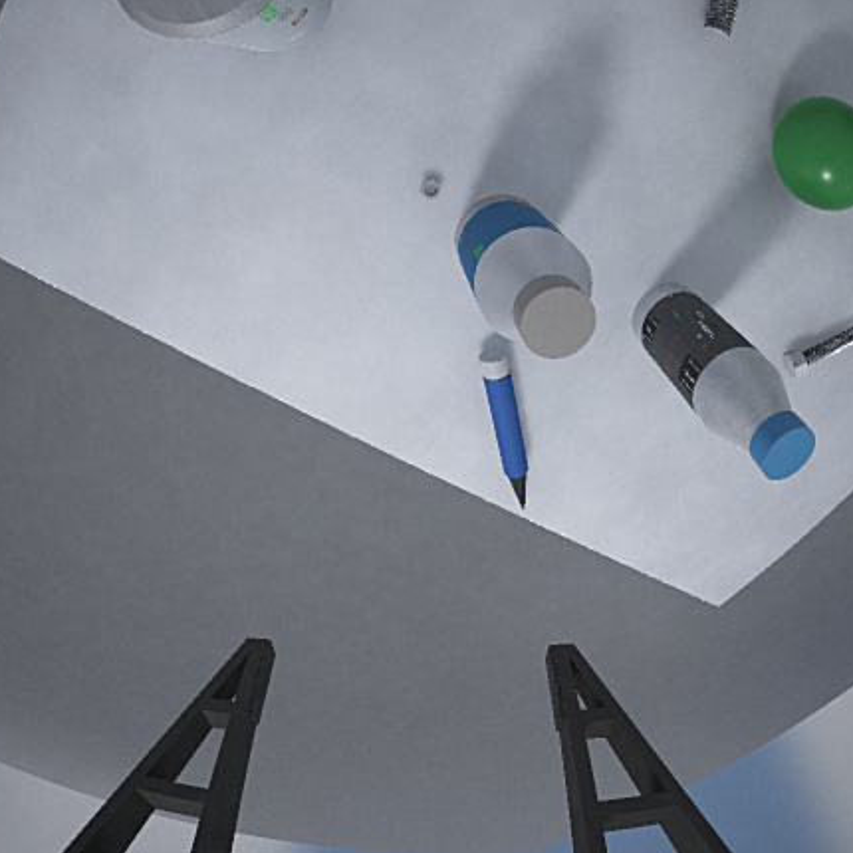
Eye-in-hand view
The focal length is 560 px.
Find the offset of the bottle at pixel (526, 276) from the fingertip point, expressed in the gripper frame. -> right by 39 mm, up by 38 mm and forward by 141 mm
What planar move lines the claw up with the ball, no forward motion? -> right by 200 mm and up by 106 mm
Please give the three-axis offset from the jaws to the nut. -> right by 4 mm, up by 60 mm and forward by 222 mm
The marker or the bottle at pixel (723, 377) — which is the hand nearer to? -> the bottle
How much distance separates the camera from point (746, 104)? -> 244 mm
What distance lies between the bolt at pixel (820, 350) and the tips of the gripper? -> 379 mm
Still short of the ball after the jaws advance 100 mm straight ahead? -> yes
